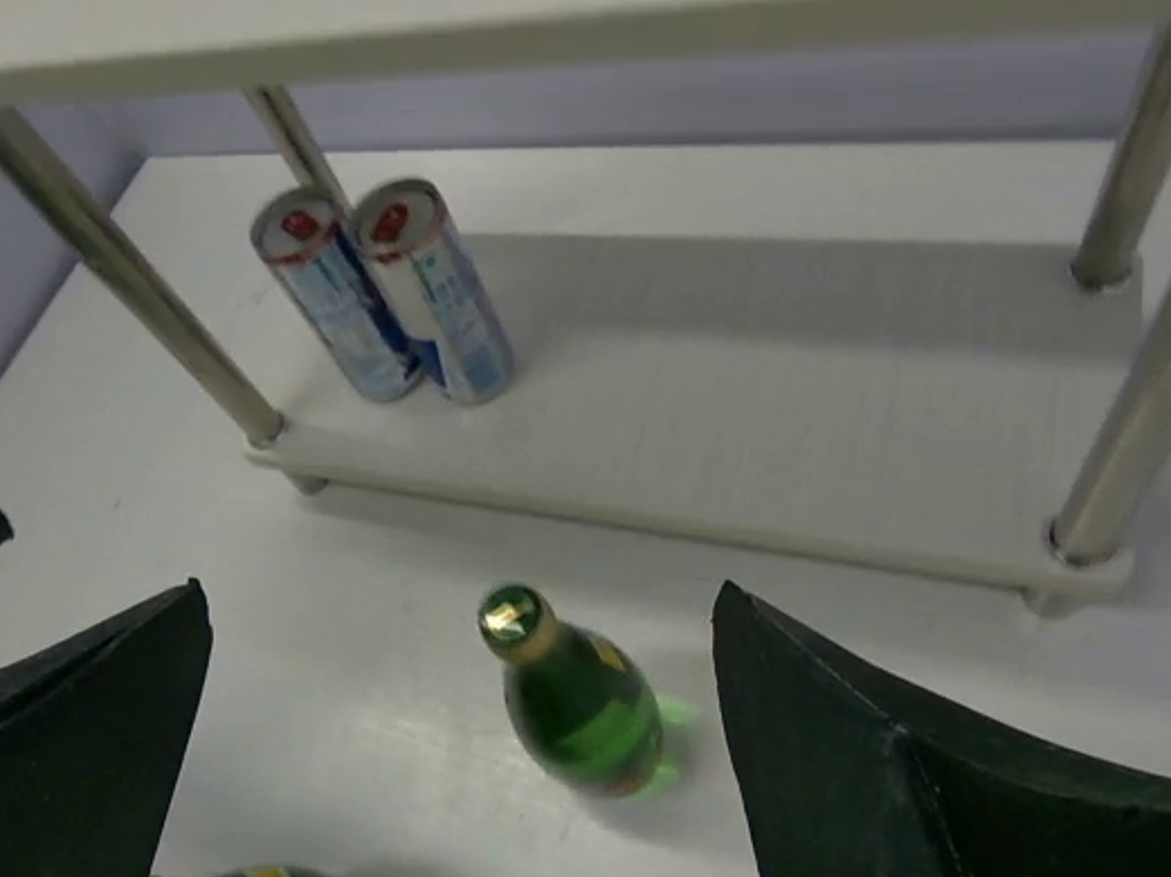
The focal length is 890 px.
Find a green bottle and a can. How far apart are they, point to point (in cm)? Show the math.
Green bottle: pixel (583, 707), depth ≈ 36.9 cm
Can: pixel (297, 234), depth ≈ 46.1 cm
Gap in the image plane ≈ 26.5 cm
Depth gap = 46.1 − 36.9 = 9.2 cm
Total distance = √(gap in the image plane² + depth gap²) = √(26.5² + 9.2²) = 28.1 cm
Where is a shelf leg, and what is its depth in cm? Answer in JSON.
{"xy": [1140, 163], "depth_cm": 38.8}
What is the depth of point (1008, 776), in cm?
7.1
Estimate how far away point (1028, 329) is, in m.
0.45
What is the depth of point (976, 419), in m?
0.44
